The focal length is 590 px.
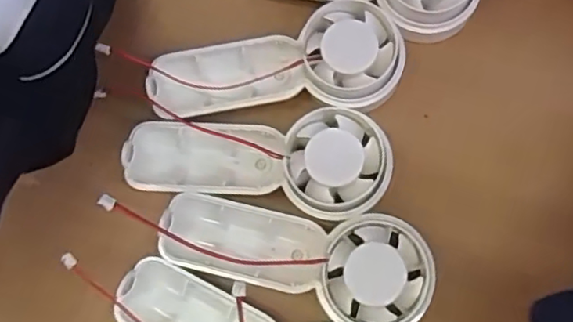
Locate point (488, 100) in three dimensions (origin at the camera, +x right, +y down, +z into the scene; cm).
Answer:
(9.3, -2.8, 26.6)

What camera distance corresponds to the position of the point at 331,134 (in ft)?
0.794

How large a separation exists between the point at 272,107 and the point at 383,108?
0.166 feet

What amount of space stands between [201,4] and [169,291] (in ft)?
0.438

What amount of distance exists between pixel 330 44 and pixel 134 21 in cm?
10.1

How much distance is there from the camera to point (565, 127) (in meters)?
0.258

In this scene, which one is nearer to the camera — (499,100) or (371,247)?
(371,247)

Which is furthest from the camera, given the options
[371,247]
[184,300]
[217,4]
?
[217,4]

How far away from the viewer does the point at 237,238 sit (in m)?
0.264

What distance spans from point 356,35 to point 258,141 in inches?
2.45

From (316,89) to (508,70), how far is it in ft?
0.299

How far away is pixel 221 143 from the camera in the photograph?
0.267 metres

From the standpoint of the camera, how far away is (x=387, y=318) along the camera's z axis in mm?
230

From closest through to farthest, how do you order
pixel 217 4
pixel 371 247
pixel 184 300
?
pixel 371 247, pixel 184 300, pixel 217 4

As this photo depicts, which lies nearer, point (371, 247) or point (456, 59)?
point (371, 247)

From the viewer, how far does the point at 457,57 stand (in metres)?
0.269

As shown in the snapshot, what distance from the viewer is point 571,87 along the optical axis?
261 mm

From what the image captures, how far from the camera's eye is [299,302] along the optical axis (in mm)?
250

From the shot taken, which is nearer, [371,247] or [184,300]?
[371,247]

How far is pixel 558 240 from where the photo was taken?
248 mm

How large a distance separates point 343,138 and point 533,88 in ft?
0.316

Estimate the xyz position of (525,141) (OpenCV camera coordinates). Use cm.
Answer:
(10.8, -0.9, 26.1)

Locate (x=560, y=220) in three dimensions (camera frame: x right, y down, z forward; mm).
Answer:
(118, 26, 250)
